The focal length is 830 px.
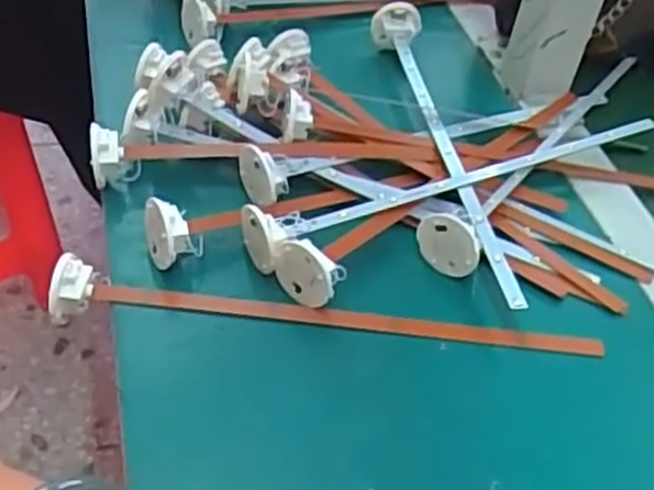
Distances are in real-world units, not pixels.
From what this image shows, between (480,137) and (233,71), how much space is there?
171 millimetres

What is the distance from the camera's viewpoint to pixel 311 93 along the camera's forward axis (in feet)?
1.800

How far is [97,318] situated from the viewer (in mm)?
1317

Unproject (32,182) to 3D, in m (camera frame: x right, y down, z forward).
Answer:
(-0.434, -0.092, 1.216)

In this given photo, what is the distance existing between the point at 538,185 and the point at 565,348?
130mm

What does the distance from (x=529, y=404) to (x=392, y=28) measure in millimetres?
326

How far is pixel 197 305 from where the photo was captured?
0.444 m

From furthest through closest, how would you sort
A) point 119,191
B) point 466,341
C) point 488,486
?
point 119,191 → point 466,341 → point 488,486

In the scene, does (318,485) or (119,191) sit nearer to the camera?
(318,485)

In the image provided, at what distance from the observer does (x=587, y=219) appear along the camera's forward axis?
1.758 feet

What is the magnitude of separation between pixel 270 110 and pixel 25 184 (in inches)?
30.75

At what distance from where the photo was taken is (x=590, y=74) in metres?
0.627

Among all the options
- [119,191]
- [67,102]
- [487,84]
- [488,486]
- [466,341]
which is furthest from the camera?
[67,102]

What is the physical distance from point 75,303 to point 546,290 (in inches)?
10.34

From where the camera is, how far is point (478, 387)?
1.387 feet

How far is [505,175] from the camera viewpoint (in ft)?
1.701

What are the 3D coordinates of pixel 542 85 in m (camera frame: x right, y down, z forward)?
(0.155, -0.115, 0.598)

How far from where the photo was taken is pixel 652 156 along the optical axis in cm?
57.7

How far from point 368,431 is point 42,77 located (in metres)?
1.082

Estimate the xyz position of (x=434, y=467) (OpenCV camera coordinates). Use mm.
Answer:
(51, 104, 389)

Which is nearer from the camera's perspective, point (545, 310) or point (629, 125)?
point (545, 310)

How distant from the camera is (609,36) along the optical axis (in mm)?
621

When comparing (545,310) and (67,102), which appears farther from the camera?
(67,102)
